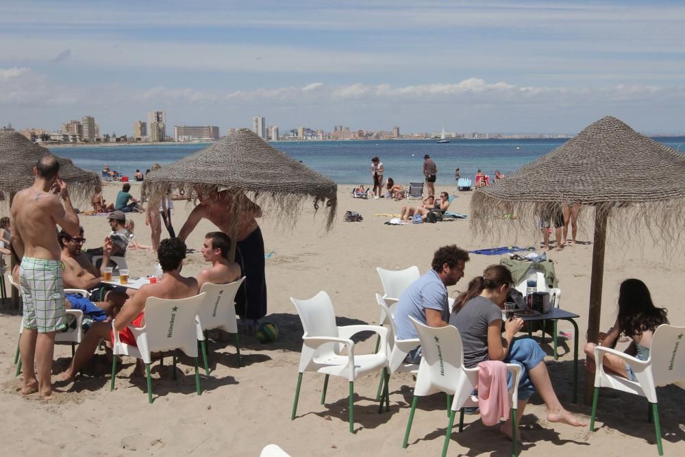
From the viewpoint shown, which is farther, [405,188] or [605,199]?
[405,188]

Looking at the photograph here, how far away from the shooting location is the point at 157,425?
4.55 metres

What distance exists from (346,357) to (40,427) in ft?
7.11

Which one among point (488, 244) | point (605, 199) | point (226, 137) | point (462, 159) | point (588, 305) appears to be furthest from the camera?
point (462, 159)

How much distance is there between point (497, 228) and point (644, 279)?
5581mm

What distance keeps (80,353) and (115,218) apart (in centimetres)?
390

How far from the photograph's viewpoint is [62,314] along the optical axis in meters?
4.95

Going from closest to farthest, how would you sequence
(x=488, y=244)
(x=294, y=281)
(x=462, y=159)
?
(x=294, y=281), (x=488, y=244), (x=462, y=159)

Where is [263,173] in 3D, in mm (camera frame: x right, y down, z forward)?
(-744, -516, 6188)

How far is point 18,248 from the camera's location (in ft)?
17.8

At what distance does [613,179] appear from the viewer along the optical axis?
4.45m

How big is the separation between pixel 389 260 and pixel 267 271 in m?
2.22

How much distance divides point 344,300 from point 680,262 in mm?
5913

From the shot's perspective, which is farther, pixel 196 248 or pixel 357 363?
pixel 196 248

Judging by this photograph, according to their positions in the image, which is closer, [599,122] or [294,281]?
[599,122]

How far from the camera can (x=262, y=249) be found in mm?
6809

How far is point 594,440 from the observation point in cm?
431

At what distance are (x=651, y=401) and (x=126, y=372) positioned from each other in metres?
4.08

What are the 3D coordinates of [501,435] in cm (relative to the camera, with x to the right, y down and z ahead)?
(106, 138, 439)

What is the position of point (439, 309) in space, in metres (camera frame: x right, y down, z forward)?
(0.67, 0.56, 4.52)

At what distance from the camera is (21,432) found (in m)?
4.35

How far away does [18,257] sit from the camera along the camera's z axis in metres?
5.54

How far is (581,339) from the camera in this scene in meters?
6.71
